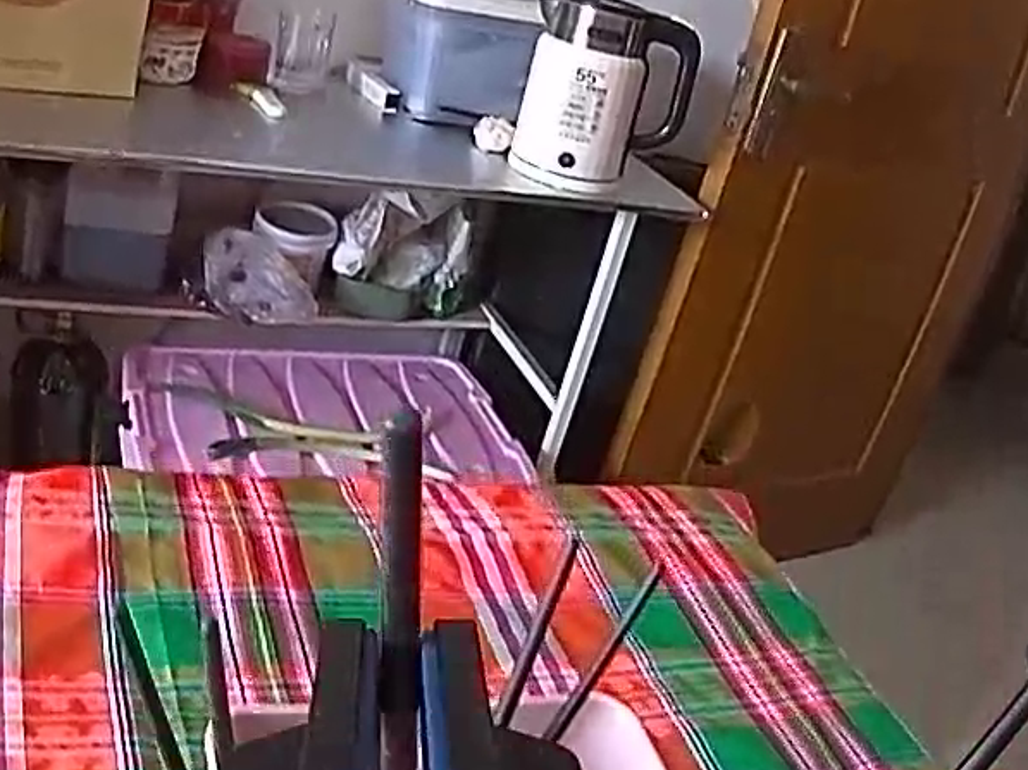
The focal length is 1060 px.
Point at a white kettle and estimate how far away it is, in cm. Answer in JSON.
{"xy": [575, 121], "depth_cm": 126.4}
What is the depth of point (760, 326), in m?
1.58
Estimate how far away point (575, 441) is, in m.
1.58
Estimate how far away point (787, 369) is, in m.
1.67
